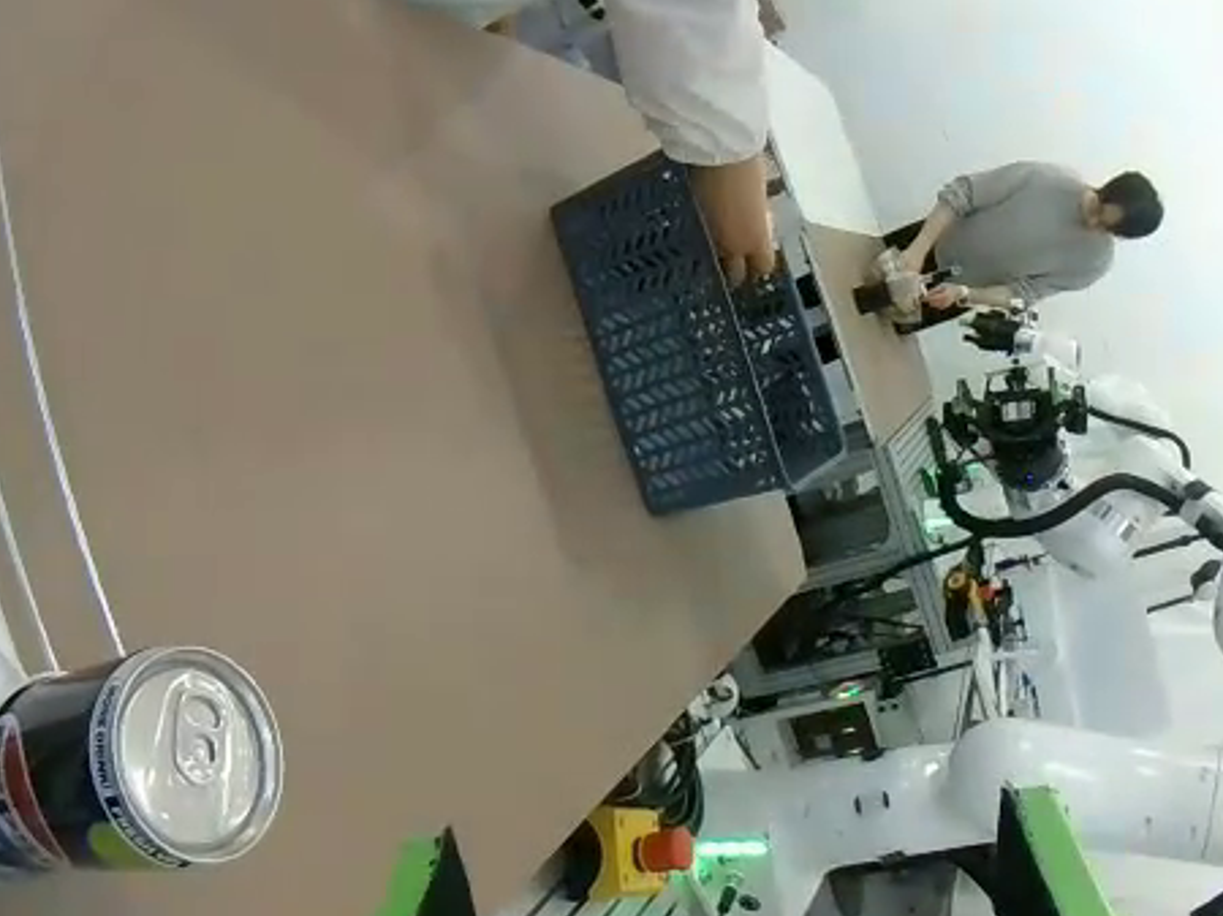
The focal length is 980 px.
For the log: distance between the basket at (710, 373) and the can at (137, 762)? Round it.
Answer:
About 24 inches.
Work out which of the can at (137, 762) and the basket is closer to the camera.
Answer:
The can.
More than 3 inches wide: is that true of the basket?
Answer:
Yes.
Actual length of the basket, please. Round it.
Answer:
About 11 inches.
